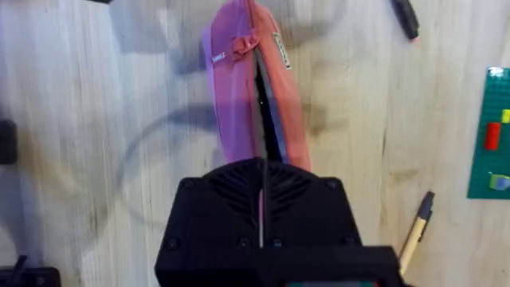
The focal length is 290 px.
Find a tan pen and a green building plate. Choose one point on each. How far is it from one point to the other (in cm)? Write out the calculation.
Tan pen: at (417, 231), depth ≈ 35.8 cm
Green building plate: at (480, 171), depth ≈ 36.0 cm
Gap in the image plane ≈ 10.8 cm
Depth gap = 36.0 - 35.8 = 0.2 cm
Total distance = sqrt(gap in the image plane^2 + depth gap^2) = sqrt(10.8^2 + 0.2^2) = 10.8 cm
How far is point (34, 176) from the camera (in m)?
0.32
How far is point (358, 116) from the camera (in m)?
0.34
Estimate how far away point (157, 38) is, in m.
0.31
